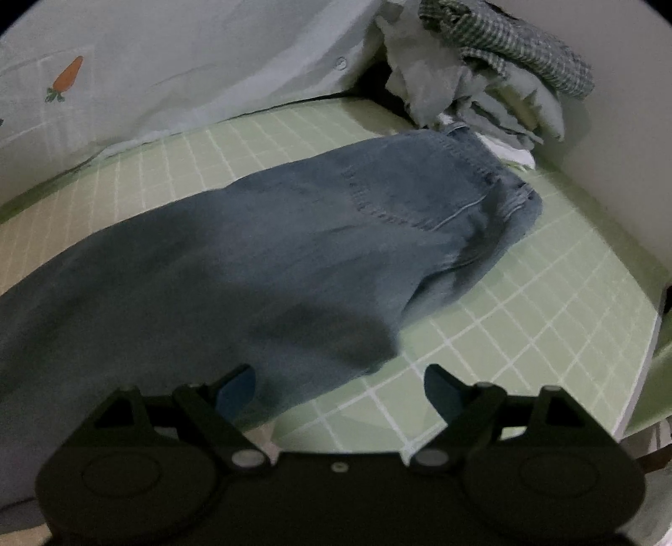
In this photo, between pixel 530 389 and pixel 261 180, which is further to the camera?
pixel 261 180

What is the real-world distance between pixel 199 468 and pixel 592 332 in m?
0.37

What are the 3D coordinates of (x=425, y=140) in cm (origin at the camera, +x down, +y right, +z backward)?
(-17.9, 9.8, -33.7)

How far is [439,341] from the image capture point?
0.780ft

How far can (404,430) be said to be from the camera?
191 mm

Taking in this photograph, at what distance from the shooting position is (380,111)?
518 millimetres

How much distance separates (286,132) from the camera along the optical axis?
1.390 ft

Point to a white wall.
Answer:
[622, 168]

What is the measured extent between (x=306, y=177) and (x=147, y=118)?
28.9cm

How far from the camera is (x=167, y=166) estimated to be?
34.8 cm

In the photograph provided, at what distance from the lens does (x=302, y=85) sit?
45.8cm

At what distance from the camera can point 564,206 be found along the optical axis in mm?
412

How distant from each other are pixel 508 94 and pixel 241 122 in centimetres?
42.1

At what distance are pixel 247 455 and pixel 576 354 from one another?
314mm

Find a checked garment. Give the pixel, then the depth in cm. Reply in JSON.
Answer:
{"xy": [504, 51], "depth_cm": 25.9}

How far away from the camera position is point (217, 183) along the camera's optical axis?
13.00 inches

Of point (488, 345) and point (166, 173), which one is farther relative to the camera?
point (166, 173)

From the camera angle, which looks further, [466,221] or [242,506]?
[466,221]

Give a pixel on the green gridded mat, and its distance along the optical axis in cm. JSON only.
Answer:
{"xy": [525, 319], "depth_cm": 26.0}

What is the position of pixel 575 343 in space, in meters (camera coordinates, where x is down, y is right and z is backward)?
(0.055, 0.235, -0.250)
